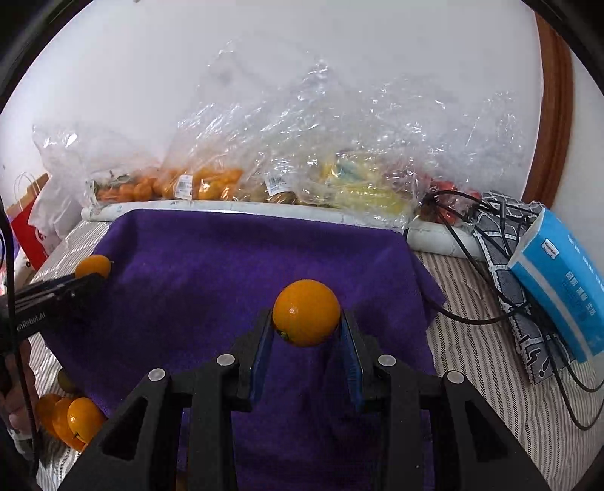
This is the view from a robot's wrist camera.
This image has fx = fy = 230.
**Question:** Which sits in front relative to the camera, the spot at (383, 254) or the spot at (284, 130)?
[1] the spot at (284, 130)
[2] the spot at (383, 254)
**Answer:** [2]

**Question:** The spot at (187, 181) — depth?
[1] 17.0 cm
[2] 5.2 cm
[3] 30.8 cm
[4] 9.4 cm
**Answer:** [3]

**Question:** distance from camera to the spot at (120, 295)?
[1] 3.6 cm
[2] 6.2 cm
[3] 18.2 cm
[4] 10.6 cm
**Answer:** [3]

